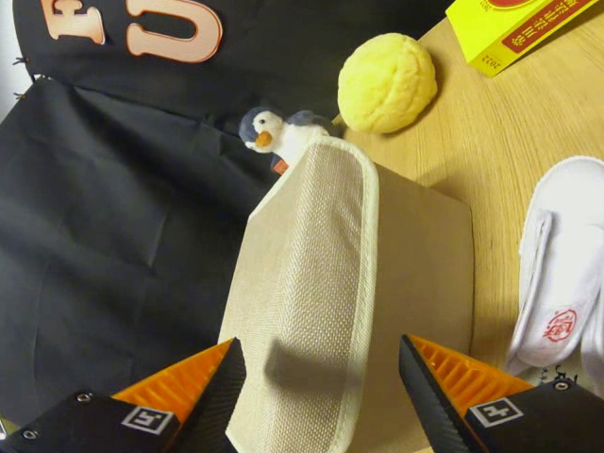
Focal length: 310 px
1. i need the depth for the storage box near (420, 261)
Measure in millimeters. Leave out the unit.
196
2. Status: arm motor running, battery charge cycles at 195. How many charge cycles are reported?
195 cycles
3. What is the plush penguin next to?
A beige fabric box
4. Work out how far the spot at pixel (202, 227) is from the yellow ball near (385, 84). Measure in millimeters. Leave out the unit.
882
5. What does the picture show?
A gripper reaches toward a beige fabric box on a wooden surface, with a plush penguin, a round yellow object, a yellow box and white fabric items nearby, and a black cloth to the left.
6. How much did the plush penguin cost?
Can't tell from the photo
